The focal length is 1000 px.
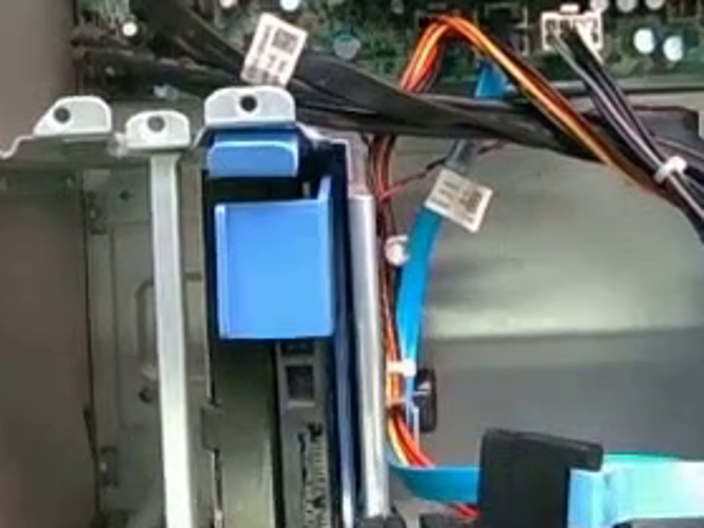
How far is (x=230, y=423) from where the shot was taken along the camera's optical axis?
0.654ft

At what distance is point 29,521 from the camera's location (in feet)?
0.91

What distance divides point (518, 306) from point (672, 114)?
0.08 meters

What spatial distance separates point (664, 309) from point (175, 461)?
206 millimetres

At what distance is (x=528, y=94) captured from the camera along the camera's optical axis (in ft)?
0.91

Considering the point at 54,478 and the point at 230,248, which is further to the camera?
the point at 54,478

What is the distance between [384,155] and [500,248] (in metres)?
0.09

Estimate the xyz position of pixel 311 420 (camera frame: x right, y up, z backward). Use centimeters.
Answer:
(-0.8, -3.0, -19.9)

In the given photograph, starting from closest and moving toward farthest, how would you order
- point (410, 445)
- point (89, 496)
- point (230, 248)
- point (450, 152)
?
point (230, 248) < point (410, 445) < point (450, 152) < point (89, 496)

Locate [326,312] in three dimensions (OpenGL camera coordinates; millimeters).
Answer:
(-5, -9, -193)

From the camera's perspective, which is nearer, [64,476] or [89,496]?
[64,476]

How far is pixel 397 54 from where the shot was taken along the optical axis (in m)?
0.32

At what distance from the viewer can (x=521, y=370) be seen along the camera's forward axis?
1.145 ft

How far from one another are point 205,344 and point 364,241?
1.50 inches

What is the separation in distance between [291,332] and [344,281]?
17 millimetres

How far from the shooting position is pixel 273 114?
0.19 meters

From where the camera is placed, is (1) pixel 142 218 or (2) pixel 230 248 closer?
(2) pixel 230 248

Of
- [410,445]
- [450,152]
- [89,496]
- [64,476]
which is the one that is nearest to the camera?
[410,445]

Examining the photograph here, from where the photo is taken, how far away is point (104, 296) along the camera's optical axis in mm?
350

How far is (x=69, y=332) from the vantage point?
1.069ft

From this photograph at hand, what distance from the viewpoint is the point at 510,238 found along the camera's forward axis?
1.134ft

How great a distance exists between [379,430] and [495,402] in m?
0.15

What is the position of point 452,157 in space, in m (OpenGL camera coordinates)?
(0.029, 0.031, -0.287)
